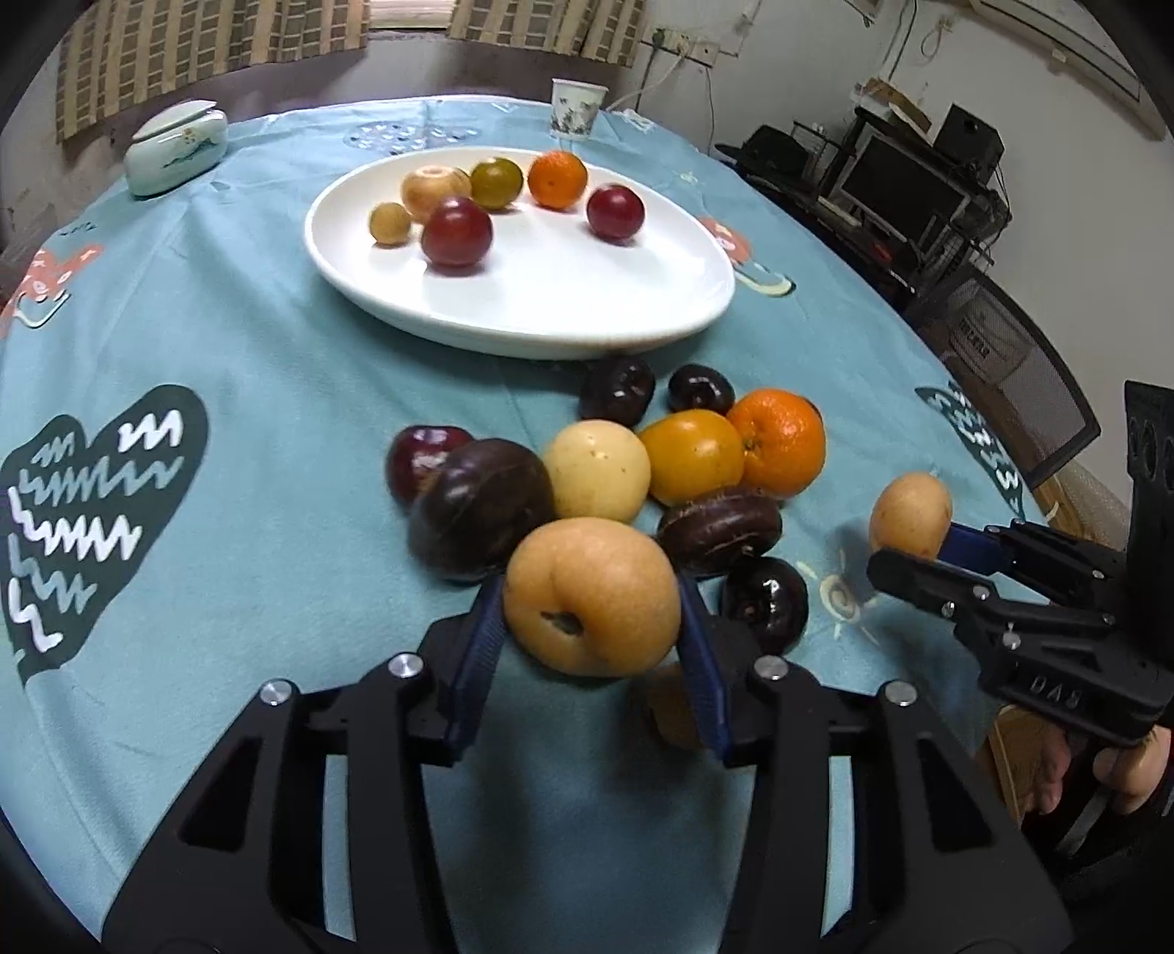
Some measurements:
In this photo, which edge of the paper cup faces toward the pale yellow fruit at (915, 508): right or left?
right
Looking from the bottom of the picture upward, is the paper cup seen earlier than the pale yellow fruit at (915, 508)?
no
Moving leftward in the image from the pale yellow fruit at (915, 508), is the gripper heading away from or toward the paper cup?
toward
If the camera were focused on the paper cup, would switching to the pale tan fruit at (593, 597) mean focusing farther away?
no
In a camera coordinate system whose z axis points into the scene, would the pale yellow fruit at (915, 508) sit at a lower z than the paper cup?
yes
